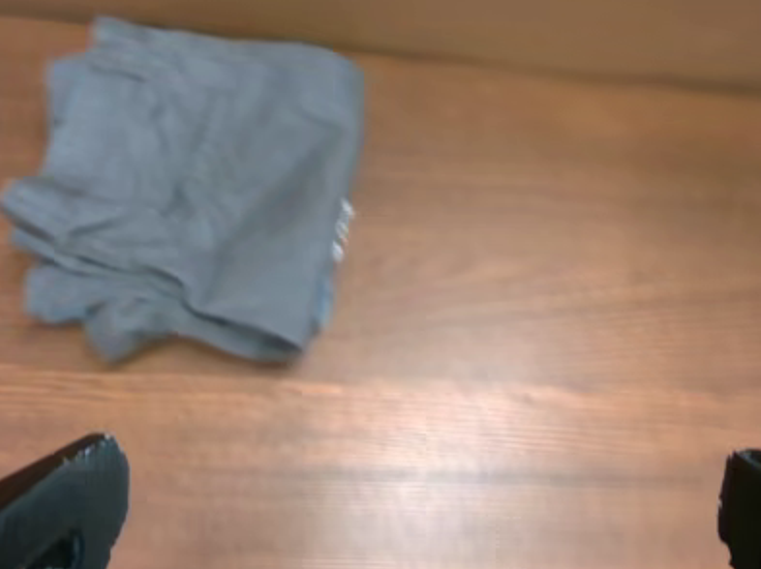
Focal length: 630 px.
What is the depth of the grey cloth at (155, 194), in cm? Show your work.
True span ≈ 25.6 cm
Opposite edges: (29, 178), (343, 220)
Span in pixels = √((343 - 29)² + (220 - 178)²) = 317 px
Depth = focal length · true span / span in pixels = 630 · 25.6 / 317 = 50.9 cm
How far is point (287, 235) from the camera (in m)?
0.52
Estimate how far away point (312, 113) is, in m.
0.56
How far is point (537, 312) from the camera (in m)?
0.60
